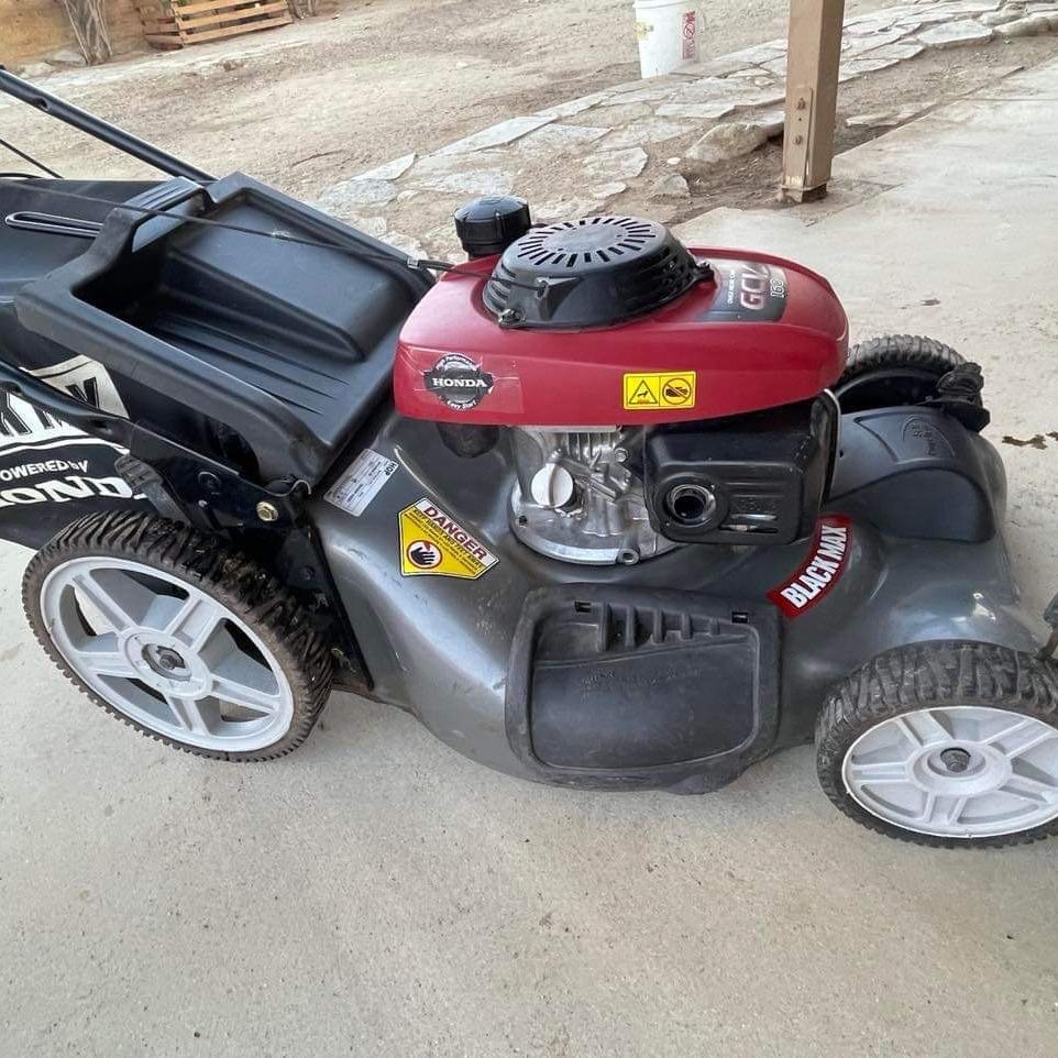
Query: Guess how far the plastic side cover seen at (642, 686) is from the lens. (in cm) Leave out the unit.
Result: 111.4
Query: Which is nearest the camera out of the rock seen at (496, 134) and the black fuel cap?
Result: black fuel cap
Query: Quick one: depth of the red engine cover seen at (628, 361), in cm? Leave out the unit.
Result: 101.6
